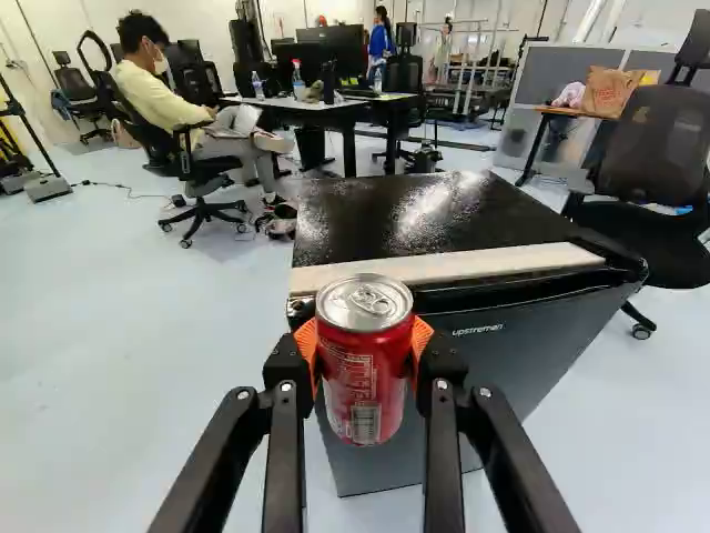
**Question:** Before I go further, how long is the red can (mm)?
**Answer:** 111 mm

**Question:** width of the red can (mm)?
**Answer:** 46 mm

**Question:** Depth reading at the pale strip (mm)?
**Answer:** 358 mm

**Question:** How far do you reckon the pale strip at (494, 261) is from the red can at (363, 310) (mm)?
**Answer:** 283 mm

